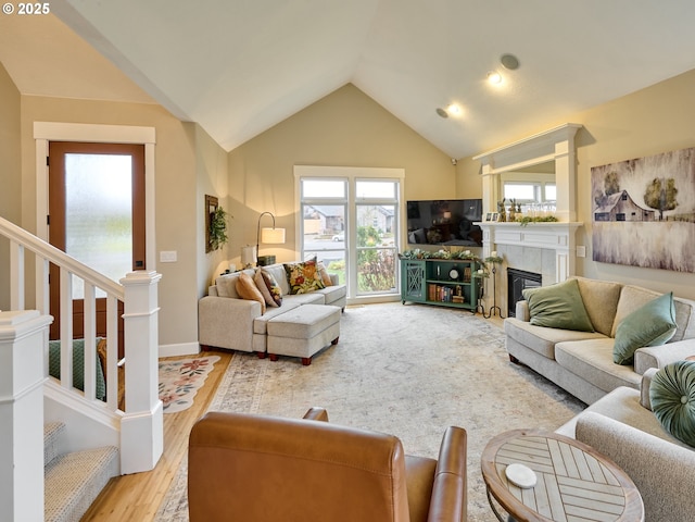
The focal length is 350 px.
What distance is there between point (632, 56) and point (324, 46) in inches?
119

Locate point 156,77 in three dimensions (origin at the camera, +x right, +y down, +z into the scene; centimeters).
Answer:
(-145, -139, 269)

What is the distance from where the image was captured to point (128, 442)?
198 centimetres

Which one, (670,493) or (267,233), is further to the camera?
(267,233)

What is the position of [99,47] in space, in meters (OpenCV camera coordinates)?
(-1.57, -1.35, 2.24)

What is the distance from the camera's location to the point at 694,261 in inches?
109

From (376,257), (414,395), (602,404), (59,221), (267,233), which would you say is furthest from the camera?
(376,257)

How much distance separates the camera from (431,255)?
6102 millimetres

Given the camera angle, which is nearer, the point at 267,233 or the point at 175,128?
the point at 175,128

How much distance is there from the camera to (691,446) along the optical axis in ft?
4.91

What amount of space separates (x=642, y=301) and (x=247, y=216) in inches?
199

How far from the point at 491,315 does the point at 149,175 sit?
4.98 m

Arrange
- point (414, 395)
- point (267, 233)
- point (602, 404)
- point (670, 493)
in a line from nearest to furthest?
point (670, 493) < point (602, 404) < point (414, 395) < point (267, 233)

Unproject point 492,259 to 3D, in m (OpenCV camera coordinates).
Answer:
(2.22, -0.02, 5.42)

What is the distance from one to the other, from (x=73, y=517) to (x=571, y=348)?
322cm

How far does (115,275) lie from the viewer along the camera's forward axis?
3.66 m

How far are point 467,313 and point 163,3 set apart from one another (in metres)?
5.24

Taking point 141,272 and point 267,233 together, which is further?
point 267,233

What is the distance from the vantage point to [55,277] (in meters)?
3.58

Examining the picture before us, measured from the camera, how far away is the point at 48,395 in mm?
1854

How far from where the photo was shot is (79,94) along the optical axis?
3449 millimetres

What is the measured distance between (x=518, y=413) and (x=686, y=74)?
2995mm

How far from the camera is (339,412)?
8.70 feet
